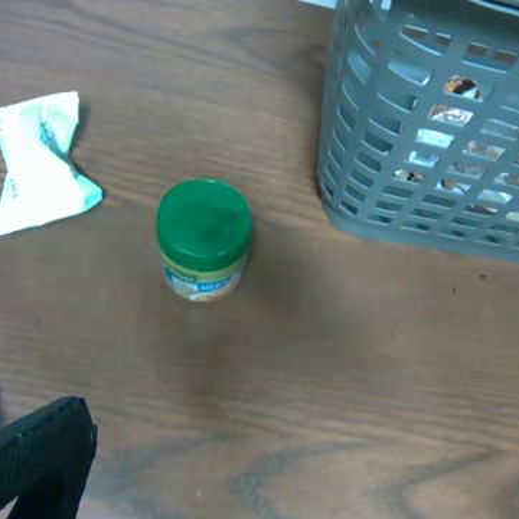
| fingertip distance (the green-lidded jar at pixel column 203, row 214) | 26 centimeters |
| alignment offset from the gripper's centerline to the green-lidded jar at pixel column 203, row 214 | 8 centimeters left, then 4 centimeters down |
